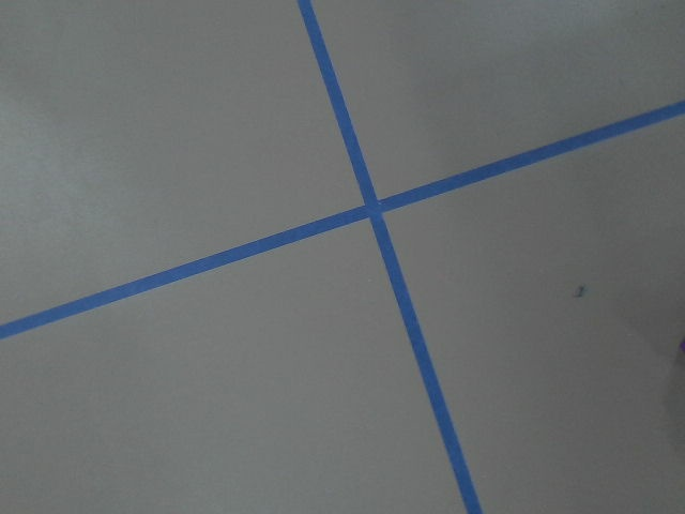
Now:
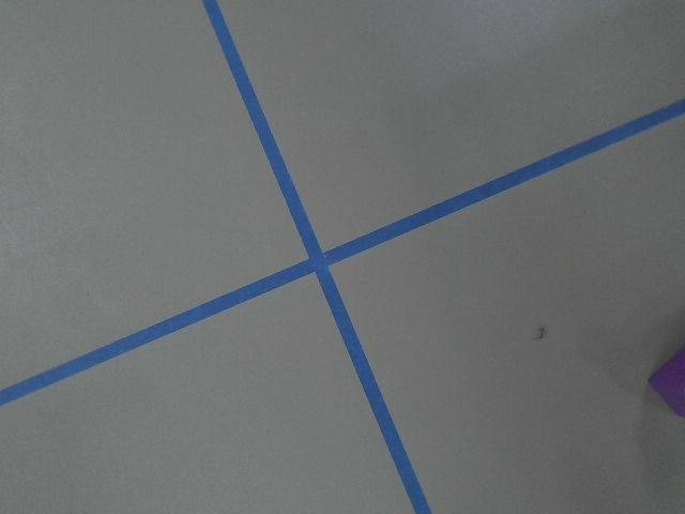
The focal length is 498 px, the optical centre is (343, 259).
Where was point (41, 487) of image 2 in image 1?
[97, 395]
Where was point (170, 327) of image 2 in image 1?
[230, 257]
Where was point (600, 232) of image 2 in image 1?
[644, 202]
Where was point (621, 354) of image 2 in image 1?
[655, 319]
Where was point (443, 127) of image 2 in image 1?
[501, 93]
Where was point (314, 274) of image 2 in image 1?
[368, 220]
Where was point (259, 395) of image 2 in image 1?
[308, 327]
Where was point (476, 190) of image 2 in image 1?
[528, 153]
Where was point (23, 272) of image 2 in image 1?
[97, 196]
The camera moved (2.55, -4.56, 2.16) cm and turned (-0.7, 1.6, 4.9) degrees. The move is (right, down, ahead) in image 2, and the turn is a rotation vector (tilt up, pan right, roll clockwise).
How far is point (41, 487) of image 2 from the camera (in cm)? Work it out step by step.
In image 1: (97, 395)
Lens distortion: small
Without the rotation = (97, 395) rotated by (0.7, -1.6, -4.9) degrees = (93, 412)
Shift in y = 412 - 487 = -75 px
Pixels from centre = 412 - 259 = 153 px
Depth = (focal length * move down - pixels from centre * move ahead) / shift = (498 * (-4.56) - 153 * 2.16) / (-75) = (-2270.88 - 330.48) / (-75) = -2601.36 / (-75) = 34.7 cm
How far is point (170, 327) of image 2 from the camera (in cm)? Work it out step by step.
In image 1: (230, 257)
Lens distortion: small
Without the rotation = (230, 257) rotated by (0.7, -1.6, -4.9) degrees = (215, 261)
Shift in y = 261 - 327 = -66 px
Pixels from centre = 261 - 259 = 2 px
Depth = (focal length * move down - pixels from centre * move ahead) / shift = (498 * (-4.56) - 2 * 2.16) / (-66) = (-2270.88 - 4.32) / (-66) = -2275.2 / (-66) = 34.5 cm
